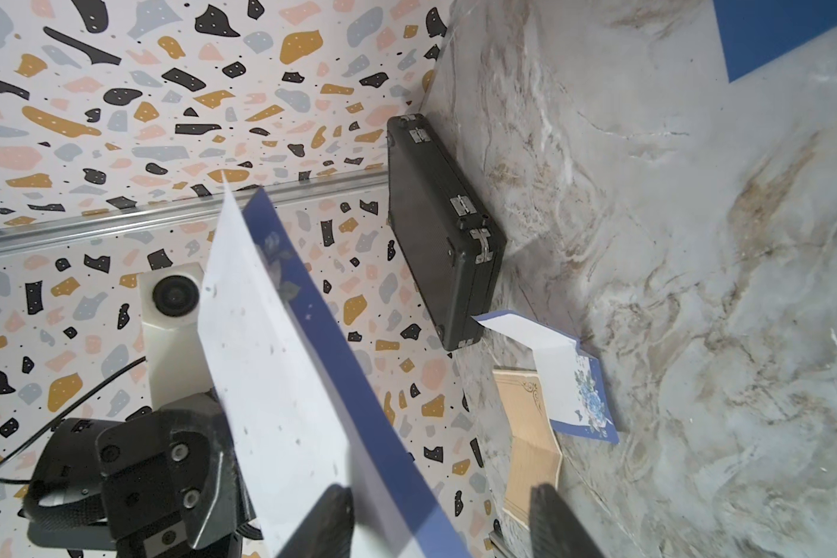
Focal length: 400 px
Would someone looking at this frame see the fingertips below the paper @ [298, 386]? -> Yes.
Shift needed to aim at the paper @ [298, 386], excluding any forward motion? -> Left 4 cm, up 2 cm.
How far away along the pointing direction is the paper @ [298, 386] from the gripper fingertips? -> 2 cm.
